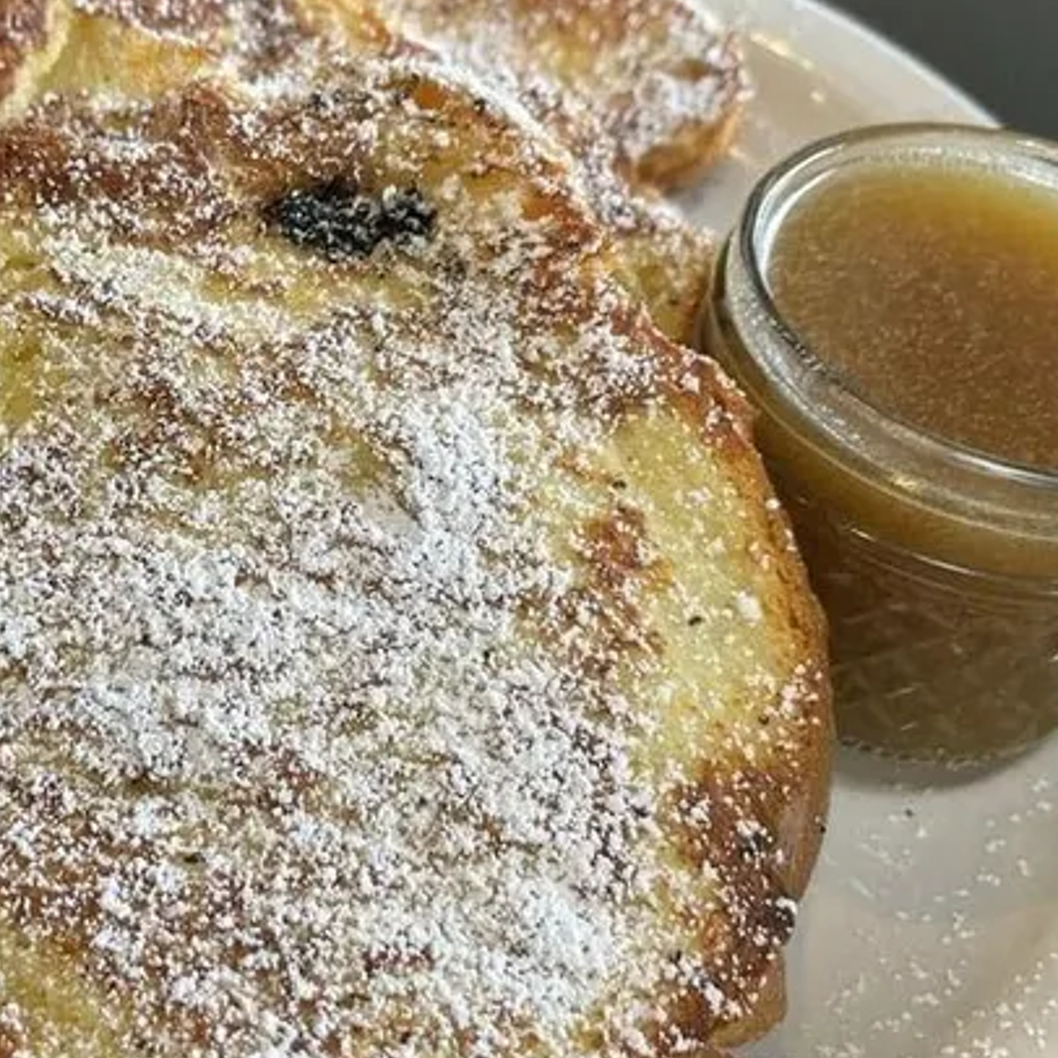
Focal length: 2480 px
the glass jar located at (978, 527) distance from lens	27.3 cm
